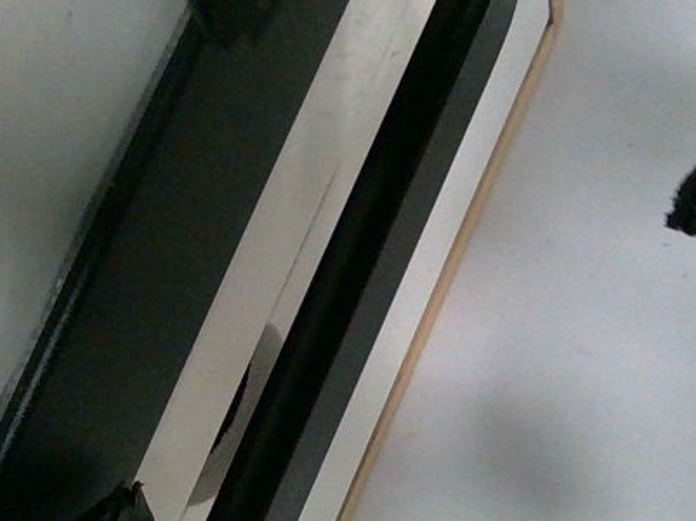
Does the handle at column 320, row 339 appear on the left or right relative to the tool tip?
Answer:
left
